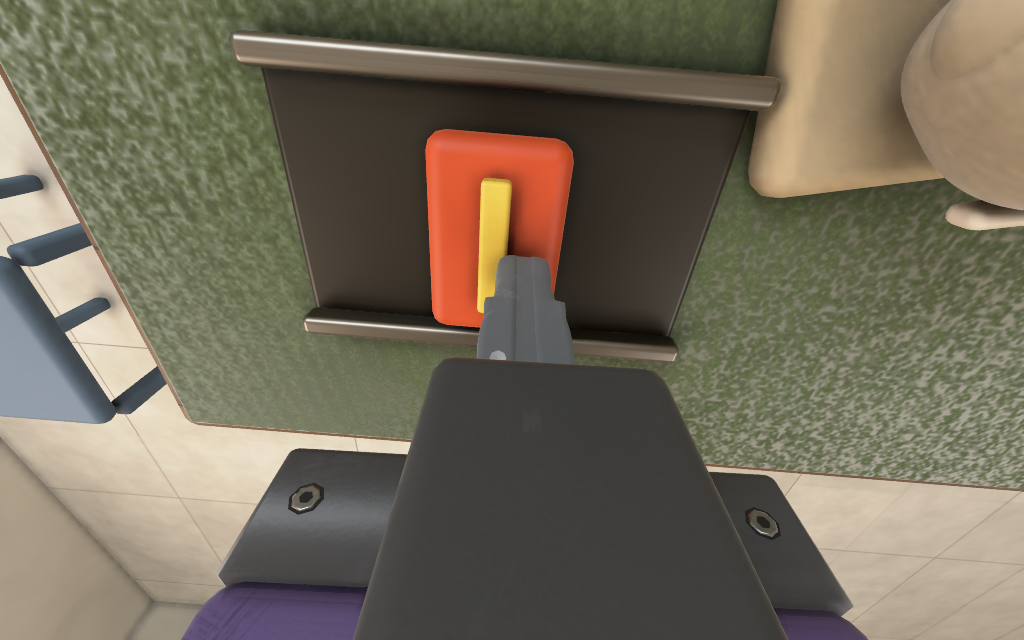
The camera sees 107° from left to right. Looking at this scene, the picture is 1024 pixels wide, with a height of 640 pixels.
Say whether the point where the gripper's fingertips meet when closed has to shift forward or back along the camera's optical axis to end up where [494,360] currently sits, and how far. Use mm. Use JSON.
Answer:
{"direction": "back", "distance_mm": 116}

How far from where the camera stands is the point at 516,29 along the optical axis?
0.158 m

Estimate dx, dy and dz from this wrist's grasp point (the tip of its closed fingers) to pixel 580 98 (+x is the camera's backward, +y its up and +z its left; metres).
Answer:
(-0.001, 0.077, -0.026)

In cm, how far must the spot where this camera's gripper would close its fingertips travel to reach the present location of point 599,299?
7.2

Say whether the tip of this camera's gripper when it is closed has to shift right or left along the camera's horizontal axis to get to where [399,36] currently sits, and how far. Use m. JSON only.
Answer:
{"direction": "left", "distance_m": 0.052}

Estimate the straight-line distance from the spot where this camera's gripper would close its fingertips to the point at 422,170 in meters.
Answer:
0.075

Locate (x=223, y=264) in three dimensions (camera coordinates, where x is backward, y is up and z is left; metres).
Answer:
(-0.221, 0.032, 0.167)

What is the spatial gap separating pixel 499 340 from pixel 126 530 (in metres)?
2.602

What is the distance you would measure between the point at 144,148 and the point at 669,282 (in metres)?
0.278

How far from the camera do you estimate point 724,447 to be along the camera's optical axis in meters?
0.287

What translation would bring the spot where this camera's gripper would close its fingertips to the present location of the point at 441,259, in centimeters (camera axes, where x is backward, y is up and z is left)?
(-0.4, 0.7, 3.6)

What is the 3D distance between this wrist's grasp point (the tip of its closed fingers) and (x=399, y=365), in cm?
13.0

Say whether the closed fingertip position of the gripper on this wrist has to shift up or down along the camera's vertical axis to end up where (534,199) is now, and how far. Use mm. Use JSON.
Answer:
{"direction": "up", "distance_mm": 29}

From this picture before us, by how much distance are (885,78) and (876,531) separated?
7.031 ft

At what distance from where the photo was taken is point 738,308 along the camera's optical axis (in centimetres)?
22.4

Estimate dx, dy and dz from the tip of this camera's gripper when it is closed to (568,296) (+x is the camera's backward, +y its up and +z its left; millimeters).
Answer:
(-54, -6, -28)

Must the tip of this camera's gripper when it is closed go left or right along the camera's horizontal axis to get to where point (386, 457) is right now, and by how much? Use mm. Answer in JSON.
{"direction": "left", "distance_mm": 25}

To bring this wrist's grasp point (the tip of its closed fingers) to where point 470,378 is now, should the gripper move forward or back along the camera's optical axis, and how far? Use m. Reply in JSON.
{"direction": "back", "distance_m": 0.120}

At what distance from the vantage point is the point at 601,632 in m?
0.026

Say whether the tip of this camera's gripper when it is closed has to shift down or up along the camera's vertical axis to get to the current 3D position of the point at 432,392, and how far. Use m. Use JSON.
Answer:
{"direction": "down", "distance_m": 0.029}
